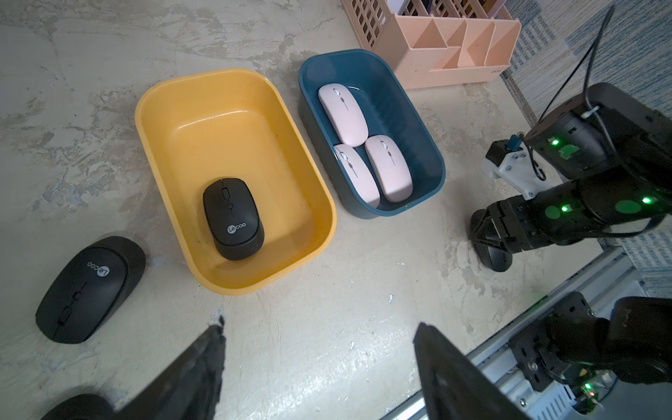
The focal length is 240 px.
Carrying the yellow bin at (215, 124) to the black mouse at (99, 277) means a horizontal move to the left in the frame.
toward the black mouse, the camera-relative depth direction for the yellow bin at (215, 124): closer
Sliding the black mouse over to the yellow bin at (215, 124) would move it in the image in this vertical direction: up.
